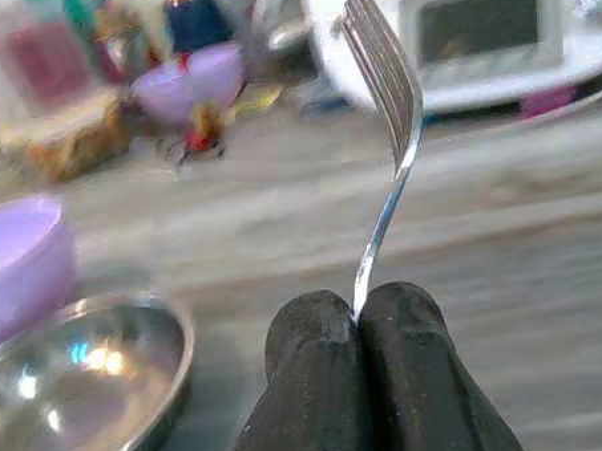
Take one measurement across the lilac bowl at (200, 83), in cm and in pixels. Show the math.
True size ≈ 12.6 cm
Edges: (142, 105), (243, 68)
Apparent size = √((243 - 142)² + (105 - 68)²) = 108 px
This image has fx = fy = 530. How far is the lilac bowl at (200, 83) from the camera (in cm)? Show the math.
Distance from the camera = focal length × true size / apparent size = 530 × 12.6 / 108 = 61.8 cm
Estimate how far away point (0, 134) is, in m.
0.691
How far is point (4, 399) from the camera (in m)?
0.286
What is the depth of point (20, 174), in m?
0.739
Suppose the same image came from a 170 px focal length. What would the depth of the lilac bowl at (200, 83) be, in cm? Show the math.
Distance from the camera = focal length × true size / apparent size = 170 × 12.6 / 108 = 19.8 cm
